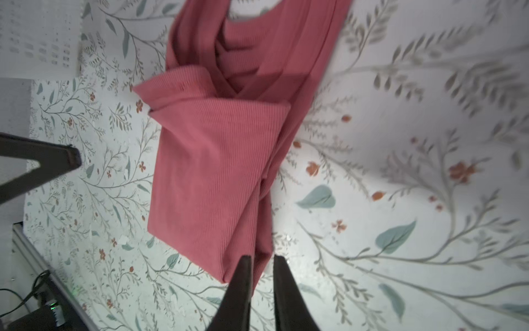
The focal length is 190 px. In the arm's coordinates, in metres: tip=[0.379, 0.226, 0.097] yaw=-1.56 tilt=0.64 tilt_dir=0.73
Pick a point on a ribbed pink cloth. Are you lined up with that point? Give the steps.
Ribbed pink cloth: at (228, 100)
Going straight down, the gripper lands at: (301, 219)
Offset right in the picture ≈ -0.048 m
Offset up in the picture ≈ 0.096 m
Picture right, in the arm's axes = (cos(yaw), sin(yaw)) = (cos(-1.56), sin(-1.56)) = (0.011, -1.000)
Picture up, in the arm's axes = (-sin(yaw), cos(yaw)) = (1.000, 0.011)
Move = offset right × picture right + offset up × picture up = -0.048 × (0.011, -1.000) + 0.096 × (1.000, 0.011) = (0.095, 0.049) m
New position = tip + move = (0.379, 0.226) + (0.095, 0.049) = (0.474, 0.275) m
Distance to move = √(0.095² + 0.049²) = 0.107 m
Lined up (within 0.02 m)? 0.107 ≥ 0.02, so no
